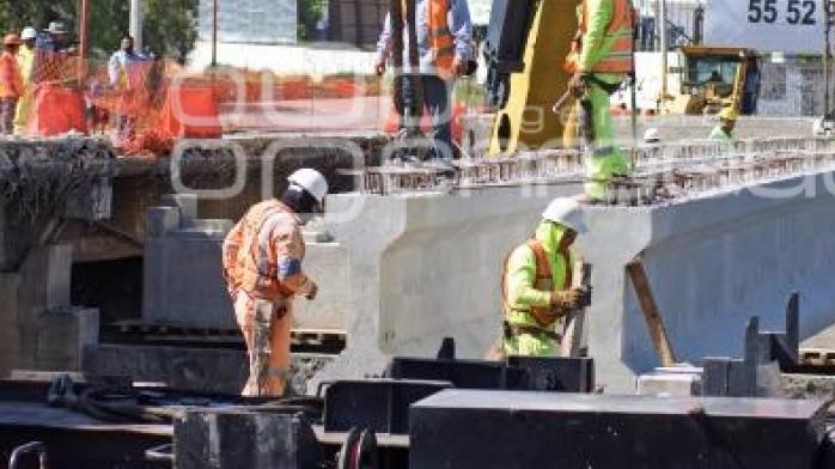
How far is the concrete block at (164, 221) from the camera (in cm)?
2300.0
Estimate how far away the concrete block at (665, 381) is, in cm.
1270.3
